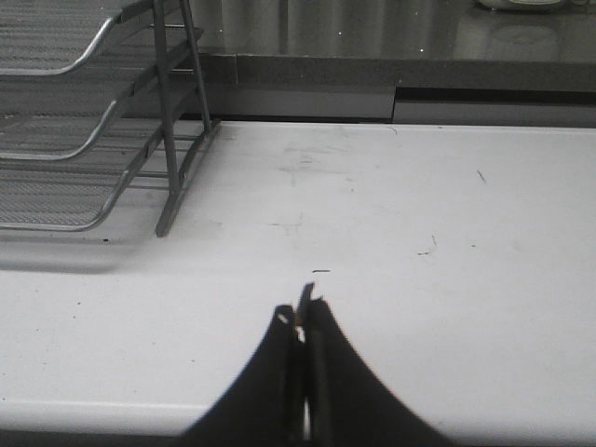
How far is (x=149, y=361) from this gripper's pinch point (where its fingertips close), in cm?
22.7

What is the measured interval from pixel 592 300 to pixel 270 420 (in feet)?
1.257

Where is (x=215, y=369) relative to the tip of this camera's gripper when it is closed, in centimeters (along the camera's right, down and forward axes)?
(-5.6, 7.2, 18.9)

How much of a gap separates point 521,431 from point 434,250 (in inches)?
6.89

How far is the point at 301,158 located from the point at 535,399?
0.372m

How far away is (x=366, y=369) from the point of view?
8.0cm

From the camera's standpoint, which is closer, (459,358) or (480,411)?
(480,411)

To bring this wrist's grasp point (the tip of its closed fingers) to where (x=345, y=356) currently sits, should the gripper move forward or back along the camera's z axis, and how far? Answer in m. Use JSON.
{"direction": "back", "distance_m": 0.031}

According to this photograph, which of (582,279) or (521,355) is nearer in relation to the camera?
(521,355)

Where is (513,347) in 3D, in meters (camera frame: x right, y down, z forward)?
(0.152, 0.094, 0.323)

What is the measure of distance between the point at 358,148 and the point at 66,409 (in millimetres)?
445

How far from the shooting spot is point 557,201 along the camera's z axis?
49.6cm

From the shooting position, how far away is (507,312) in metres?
0.352

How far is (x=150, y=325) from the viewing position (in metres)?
0.336

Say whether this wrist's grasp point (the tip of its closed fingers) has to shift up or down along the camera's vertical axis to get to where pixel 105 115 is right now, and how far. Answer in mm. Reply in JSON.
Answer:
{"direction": "up", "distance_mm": 106}

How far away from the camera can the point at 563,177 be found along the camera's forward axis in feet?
1.780

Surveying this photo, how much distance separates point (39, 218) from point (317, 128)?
1.234 feet

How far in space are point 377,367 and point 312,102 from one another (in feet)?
1.462

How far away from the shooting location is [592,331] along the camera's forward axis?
33.6cm

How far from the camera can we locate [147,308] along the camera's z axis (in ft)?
1.153

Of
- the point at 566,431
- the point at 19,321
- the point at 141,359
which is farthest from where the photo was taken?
the point at 19,321

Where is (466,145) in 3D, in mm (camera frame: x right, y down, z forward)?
(229, -90, 616)

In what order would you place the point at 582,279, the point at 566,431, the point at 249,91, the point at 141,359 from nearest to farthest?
the point at 566,431 < the point at 141,359 < the point at 582,279 < the point at 249,91

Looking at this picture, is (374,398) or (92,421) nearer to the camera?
(374,398)

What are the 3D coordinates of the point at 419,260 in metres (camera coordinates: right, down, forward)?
(0.110, 0.042, 0.406)

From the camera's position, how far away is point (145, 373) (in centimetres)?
30.1

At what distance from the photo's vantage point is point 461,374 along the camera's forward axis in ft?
0.993
